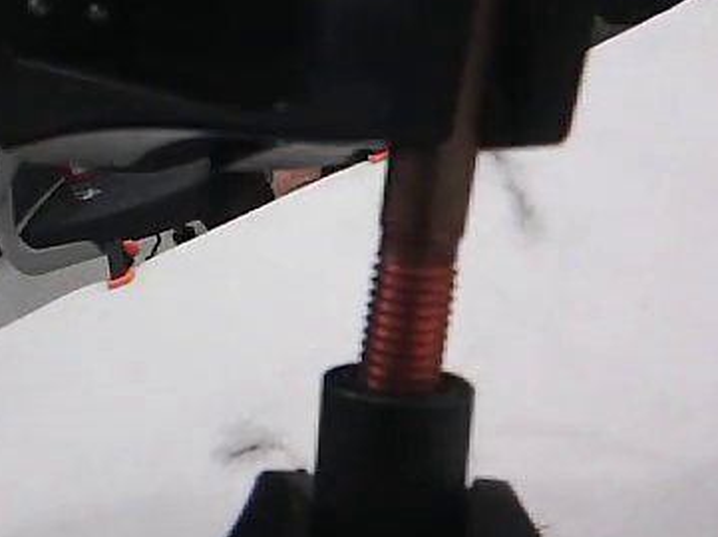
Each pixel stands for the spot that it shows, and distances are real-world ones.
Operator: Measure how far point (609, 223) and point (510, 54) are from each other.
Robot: 0.388 meters
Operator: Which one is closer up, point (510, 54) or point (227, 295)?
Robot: point (510, 54)
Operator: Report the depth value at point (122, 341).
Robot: 0.577 meters
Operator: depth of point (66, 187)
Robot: 2.162 meters
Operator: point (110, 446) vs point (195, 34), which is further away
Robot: point (110, 446)
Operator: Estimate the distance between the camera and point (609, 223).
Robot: 0.474 meters
